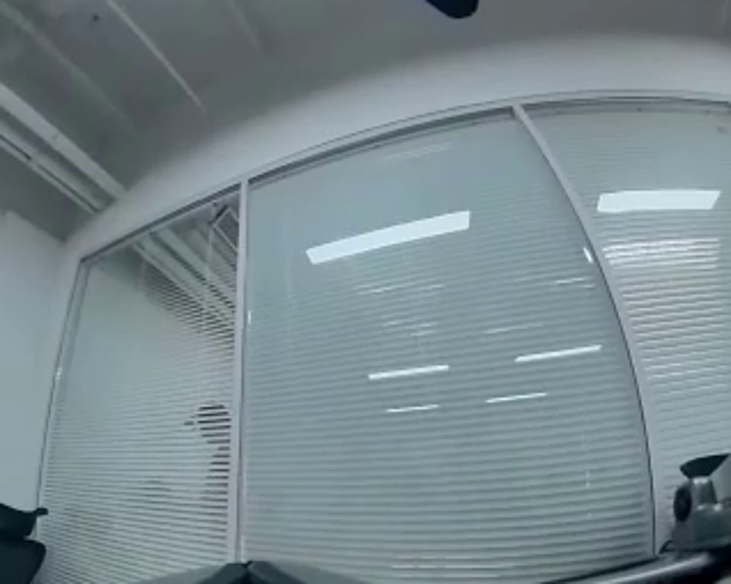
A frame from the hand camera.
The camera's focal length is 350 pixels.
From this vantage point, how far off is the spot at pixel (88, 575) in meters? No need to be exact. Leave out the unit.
0.69
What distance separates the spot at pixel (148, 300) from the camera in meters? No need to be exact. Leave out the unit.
1.30
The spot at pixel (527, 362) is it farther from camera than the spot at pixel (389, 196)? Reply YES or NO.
NO
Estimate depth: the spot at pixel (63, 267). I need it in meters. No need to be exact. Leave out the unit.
1.59
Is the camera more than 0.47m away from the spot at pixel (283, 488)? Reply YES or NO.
YES
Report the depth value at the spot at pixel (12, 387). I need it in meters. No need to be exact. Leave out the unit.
1.03
